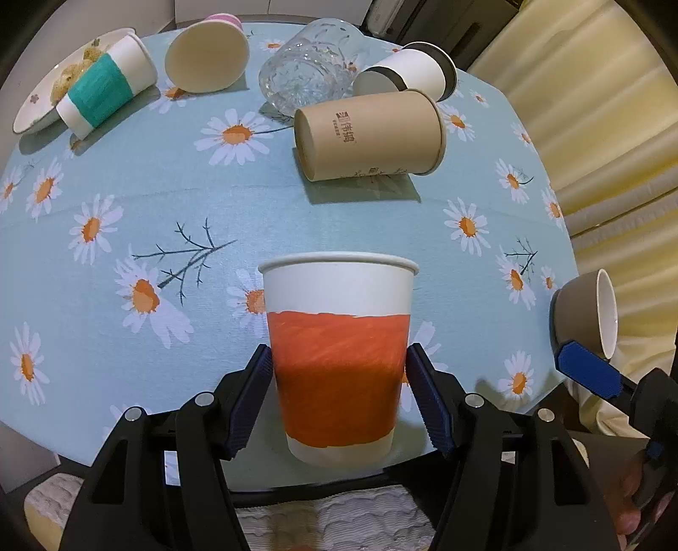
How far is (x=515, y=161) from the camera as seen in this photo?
27.1 centimetres

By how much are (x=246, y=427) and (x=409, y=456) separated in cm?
13.3

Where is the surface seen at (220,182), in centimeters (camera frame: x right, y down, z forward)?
(-8.2, -7.0, 15.8)

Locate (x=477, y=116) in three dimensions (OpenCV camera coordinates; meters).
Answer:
(0.189, -0.231, 0.270)

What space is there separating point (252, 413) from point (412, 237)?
0.159m

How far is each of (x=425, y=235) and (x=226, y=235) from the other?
14.4cm

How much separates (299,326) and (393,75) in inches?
7.94

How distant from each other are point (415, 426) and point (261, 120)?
26.1 cm

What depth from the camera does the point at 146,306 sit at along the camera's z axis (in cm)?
12.8

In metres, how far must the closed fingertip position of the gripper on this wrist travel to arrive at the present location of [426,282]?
0.090

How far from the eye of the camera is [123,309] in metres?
0.123

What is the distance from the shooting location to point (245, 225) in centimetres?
15.7

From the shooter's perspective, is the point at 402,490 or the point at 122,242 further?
the point at 402,490

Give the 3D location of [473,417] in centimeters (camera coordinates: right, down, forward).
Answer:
(4.2, 4.2, 6.8)

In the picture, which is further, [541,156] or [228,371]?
[541,156]

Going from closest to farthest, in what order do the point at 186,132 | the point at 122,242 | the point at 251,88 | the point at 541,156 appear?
the point at 122,242, the point at 186,132, the point at 251,88, the point at 541,156

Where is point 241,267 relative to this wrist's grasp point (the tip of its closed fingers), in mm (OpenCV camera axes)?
(-60, -45, 21)

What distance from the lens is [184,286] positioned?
0.454 ft

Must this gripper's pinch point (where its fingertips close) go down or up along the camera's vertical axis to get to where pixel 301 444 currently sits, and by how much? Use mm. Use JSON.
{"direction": "down", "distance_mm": 37}

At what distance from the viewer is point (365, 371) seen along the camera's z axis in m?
0.095

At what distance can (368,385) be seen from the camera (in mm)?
96

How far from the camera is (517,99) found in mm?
654

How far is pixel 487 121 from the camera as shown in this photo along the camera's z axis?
0.905ft

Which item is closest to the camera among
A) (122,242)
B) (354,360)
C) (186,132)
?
(354,360)

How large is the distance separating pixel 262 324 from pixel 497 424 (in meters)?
0.129

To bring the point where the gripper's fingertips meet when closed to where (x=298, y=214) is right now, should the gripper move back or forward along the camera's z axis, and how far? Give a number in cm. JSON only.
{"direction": "forward", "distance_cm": 3.7}

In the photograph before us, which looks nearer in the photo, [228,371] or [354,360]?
[354,360]
